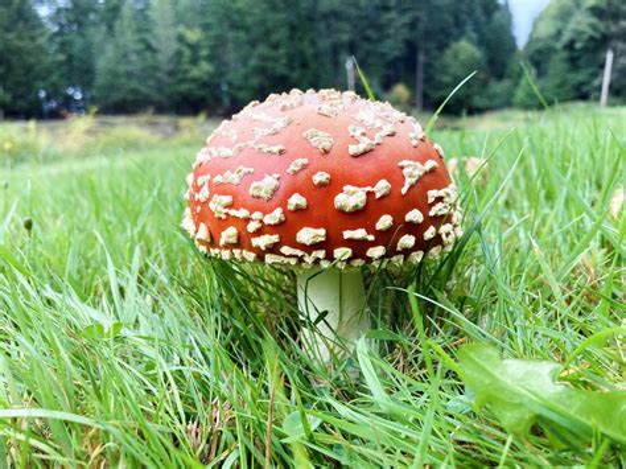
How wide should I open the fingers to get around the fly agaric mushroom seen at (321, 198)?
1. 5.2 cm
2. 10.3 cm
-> 2
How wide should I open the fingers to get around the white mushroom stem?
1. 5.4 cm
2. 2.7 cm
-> 2
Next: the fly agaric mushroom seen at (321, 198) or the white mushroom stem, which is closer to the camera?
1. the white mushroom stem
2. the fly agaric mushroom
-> 2
